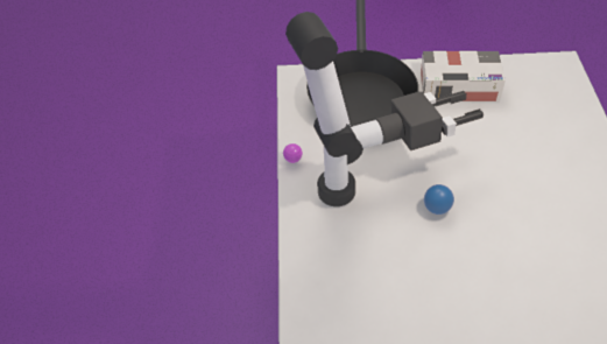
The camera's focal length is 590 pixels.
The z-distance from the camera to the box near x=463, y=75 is 1.25 m.
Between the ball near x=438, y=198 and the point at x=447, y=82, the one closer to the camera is the ball near x=438, y=198.
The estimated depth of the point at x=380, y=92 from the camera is 1.31 m.
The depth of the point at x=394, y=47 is 2.39 m.
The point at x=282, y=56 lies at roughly 2.39 m from the camera.
